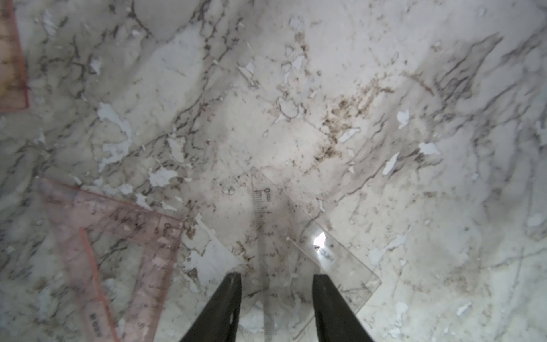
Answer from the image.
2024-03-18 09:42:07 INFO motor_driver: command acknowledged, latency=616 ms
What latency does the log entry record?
The log entry records a latency of 616 ms.
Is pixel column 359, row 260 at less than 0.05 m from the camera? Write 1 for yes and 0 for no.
0
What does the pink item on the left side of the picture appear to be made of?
Transparent plastic.
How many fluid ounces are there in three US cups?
There are 24 US fluid ounces in three US cups.
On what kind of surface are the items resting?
The items are resting on a pale surface with a veined, marble-like pattern.
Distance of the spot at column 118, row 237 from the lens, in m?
0.095
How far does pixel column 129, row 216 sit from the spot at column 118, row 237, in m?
0.012
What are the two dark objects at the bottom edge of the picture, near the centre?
They appear to be the black fingers of a gripper.
